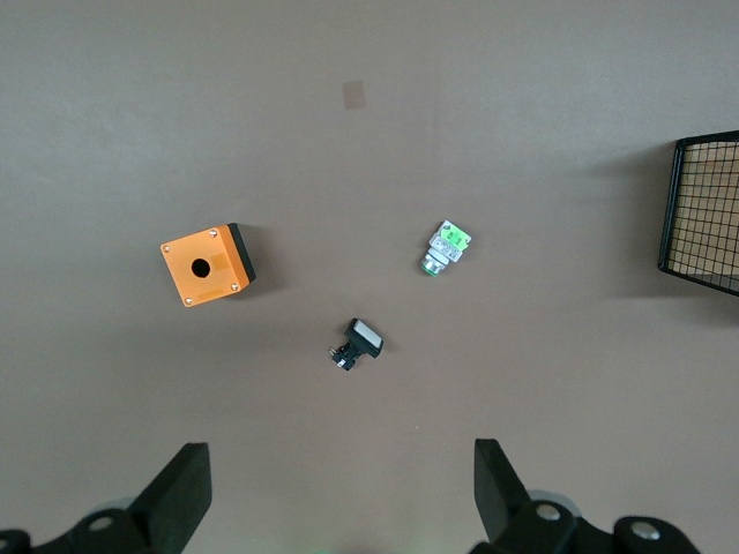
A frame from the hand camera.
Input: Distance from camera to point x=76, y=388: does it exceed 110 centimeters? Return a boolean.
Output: False
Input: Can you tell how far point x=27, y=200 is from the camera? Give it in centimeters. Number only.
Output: 55.7
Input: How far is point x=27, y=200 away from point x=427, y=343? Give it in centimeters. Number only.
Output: 53.8
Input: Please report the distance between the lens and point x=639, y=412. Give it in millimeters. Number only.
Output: 598
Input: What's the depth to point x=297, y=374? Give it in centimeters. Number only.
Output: 60.0
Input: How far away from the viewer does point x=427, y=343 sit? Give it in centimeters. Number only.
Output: 58.4
